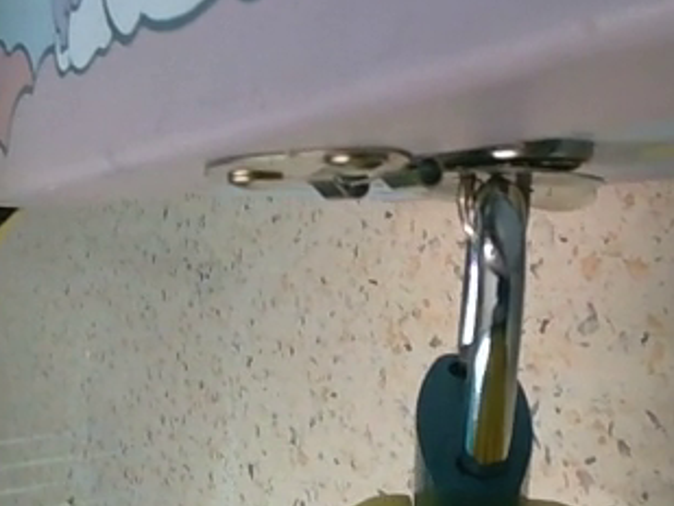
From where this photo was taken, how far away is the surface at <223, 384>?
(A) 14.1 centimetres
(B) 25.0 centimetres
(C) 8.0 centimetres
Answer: B
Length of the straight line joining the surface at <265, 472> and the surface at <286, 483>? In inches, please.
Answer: 0.5 inches.
